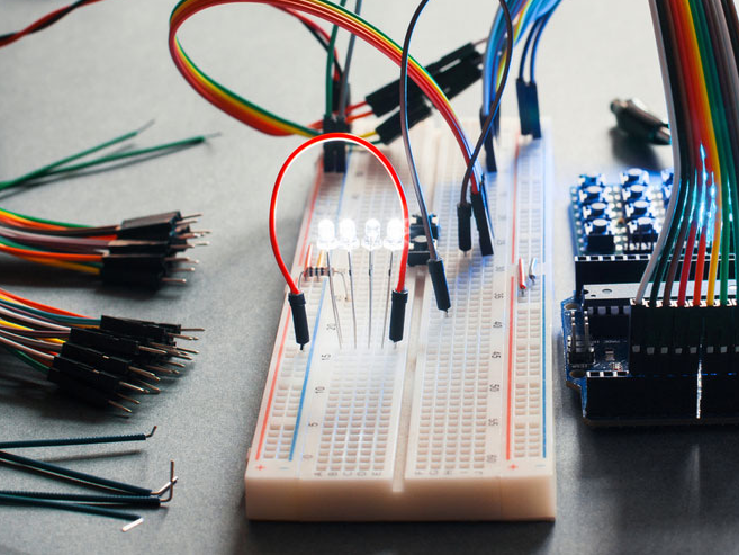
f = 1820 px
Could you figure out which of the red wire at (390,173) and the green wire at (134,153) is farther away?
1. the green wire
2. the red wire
1
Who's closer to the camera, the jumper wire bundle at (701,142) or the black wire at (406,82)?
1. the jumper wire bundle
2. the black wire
1
